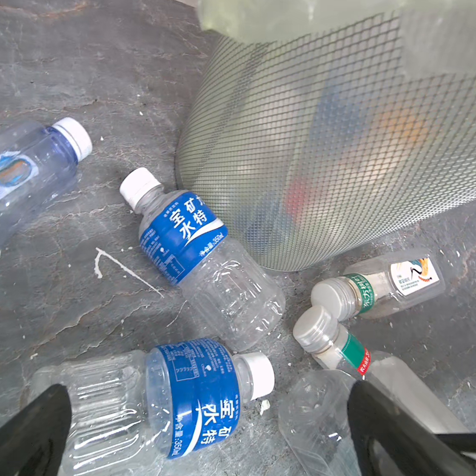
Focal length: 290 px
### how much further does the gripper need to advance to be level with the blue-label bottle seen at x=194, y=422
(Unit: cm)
Approx. 4.5 cm.

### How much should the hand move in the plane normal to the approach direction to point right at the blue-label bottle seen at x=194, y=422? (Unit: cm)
0.8 cm left, 7.8 cm down.

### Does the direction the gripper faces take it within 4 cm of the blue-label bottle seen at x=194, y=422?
no

